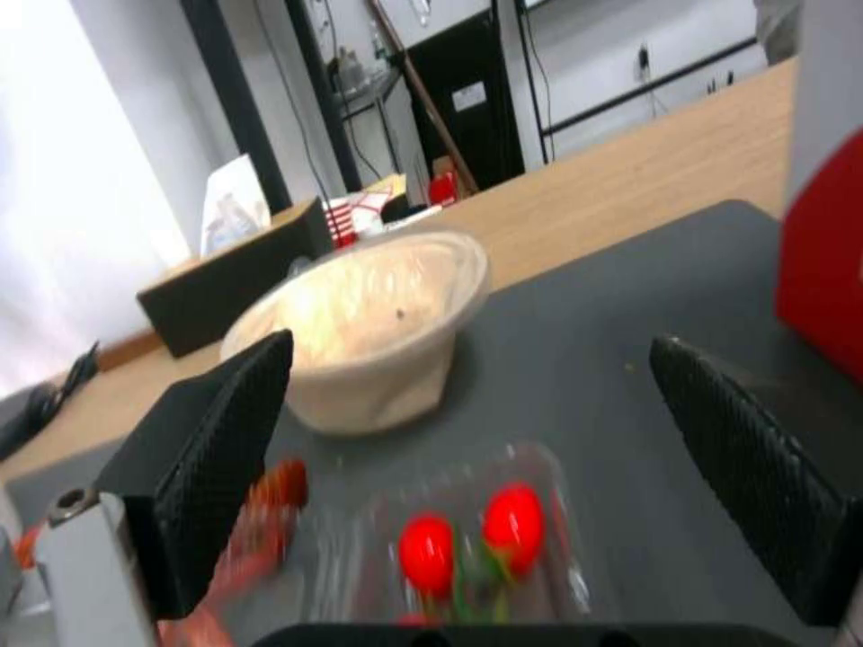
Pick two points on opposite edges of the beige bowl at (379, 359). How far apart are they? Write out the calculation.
Real span ≈ 14.7 cm
Edge pixels: (329, 257), (409, 418)
Span in pixels = √((409 - 329)² + (418 - 257)²) = 180 px
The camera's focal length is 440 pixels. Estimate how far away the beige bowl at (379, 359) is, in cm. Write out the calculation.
Depth = focal length × real span / span in pixels = 440 × 14.7 / 180 = 35.9 cm
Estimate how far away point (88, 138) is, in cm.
52.2
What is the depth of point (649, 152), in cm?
48.5
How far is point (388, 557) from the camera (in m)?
0.22
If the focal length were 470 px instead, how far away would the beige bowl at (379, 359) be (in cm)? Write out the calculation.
Depth = focal length × real span / span in pixels = 470 × 14.7 / 180 = 38.4 cm
